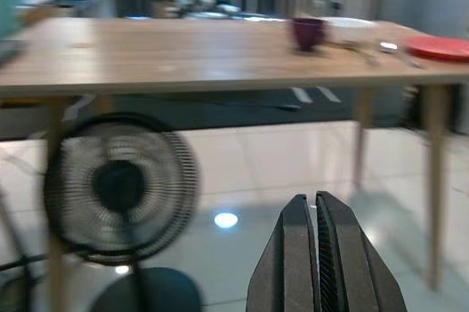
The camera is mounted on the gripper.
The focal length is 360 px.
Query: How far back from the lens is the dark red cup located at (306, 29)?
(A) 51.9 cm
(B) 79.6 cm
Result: (B)
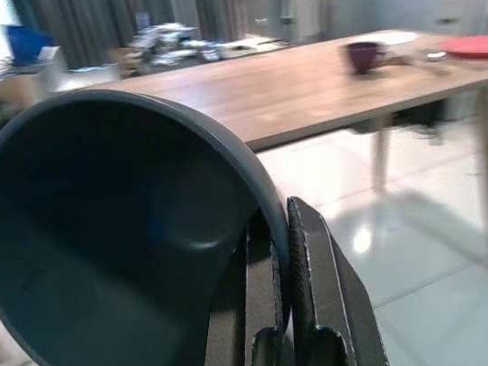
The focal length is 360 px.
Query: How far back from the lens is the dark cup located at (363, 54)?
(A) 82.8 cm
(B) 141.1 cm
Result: (A)
